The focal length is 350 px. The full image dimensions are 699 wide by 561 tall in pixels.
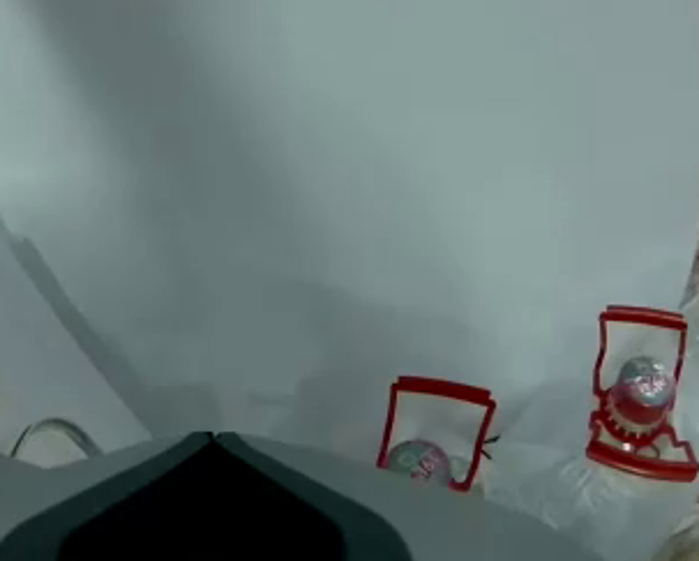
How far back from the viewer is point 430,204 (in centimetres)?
40.1

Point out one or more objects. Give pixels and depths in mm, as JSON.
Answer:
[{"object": "wall", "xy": [250, 33], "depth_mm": 271}]

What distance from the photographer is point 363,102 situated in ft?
1.079

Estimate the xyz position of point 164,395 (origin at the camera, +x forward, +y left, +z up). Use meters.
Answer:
(0.489, 0.284, -0.192)

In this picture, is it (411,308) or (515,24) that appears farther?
(411,308)

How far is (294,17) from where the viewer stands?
27.4cm

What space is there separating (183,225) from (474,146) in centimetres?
33.0

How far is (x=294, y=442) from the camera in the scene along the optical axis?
1.962 ft

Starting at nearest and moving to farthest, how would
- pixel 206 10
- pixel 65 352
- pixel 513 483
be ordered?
pixel 206 10 < pixel 65 352 < pixel 513 483

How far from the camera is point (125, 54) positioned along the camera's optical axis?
248mm

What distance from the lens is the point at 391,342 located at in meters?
0.501

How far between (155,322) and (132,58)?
0.326m

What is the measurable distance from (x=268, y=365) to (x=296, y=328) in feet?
0.260

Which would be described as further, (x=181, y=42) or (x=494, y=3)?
(x=494, y=3)

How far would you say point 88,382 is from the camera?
0.372 m

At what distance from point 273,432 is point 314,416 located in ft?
0.273

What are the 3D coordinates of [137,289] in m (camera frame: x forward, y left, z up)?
(0.382, 0.263, -0.013)

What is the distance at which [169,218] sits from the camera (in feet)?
1.130
